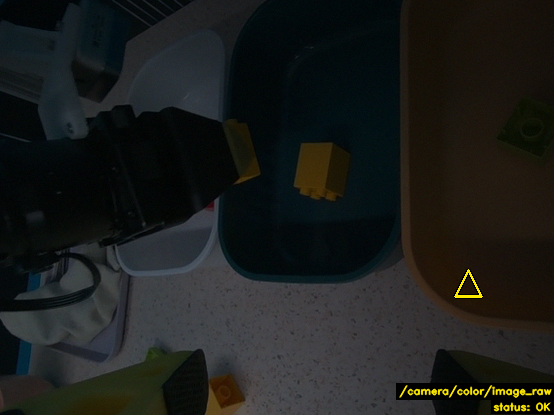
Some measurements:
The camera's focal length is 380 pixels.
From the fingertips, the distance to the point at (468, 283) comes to 19.7 centimetres.
